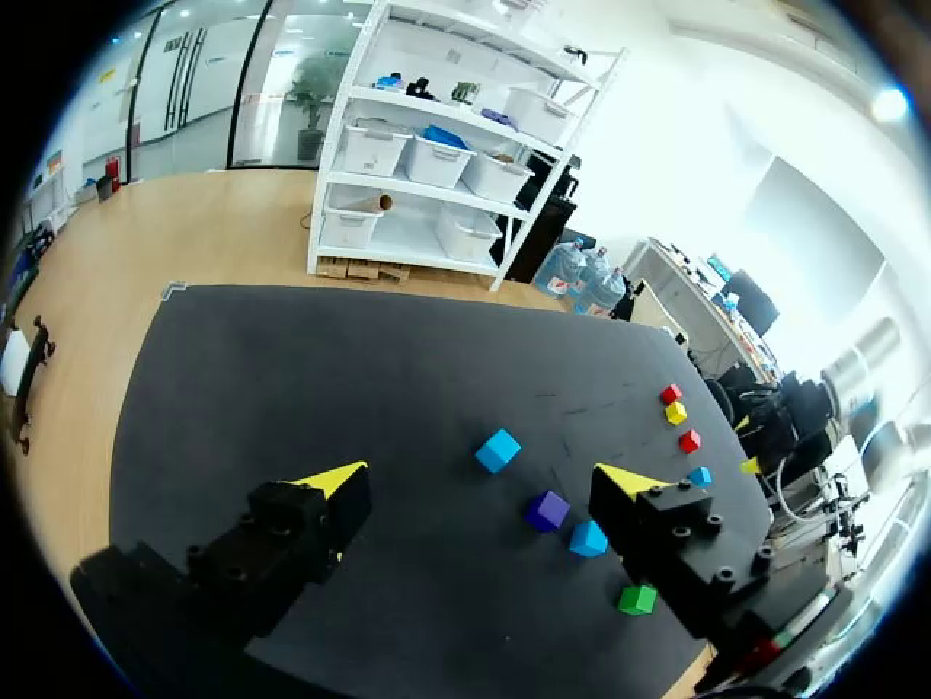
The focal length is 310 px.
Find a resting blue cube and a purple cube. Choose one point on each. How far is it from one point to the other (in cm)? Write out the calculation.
Resting blue cube: at (502, 447), depth ≈ 29.5 cm
Purple cube: at (547, 510), depth ≈ 26.5 cm
Offset in the image plane ≈ 7.2 cm
Depth offset = 29.5 - 26.5 = 3.0 cm
Straight-line distance = √(offset in the image plane² + depth offset²) = √(7.2² + 3.0²) = 7.8 cm
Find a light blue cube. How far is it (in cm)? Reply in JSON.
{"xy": [589, 542], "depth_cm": 25.2}
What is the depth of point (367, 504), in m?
0.105
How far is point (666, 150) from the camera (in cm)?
172.0
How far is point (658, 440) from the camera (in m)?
0.452
